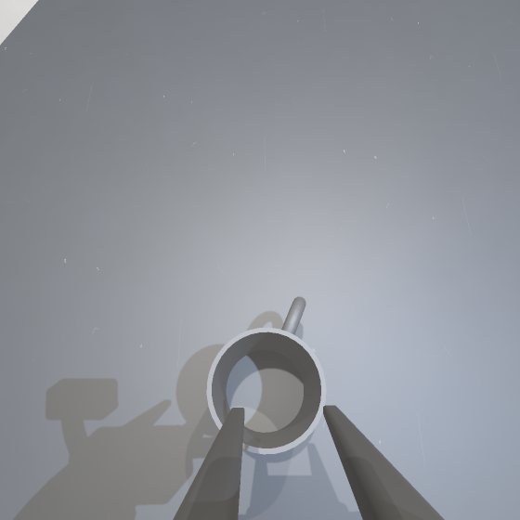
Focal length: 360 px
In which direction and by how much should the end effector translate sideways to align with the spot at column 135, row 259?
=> 133 mm left.
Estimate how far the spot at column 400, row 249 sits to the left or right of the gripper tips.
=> 134 mm right.
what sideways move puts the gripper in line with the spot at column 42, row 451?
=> 191 mm left.
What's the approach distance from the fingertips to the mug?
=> Approximately 166 mm.
